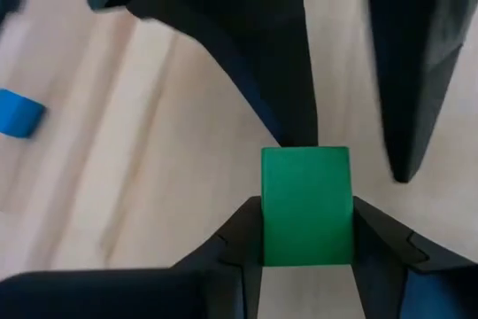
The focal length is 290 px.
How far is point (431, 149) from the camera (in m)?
0.13
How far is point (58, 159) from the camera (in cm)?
20.6
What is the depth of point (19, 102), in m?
0.21
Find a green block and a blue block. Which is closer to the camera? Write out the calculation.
Green block: at (306, 175), depth ≈ 9.1 cm
Blue block: at (18, 112), depth ≈ 20.7 cm
Compare the depths: 9.1 < 20.7
Answer: green block
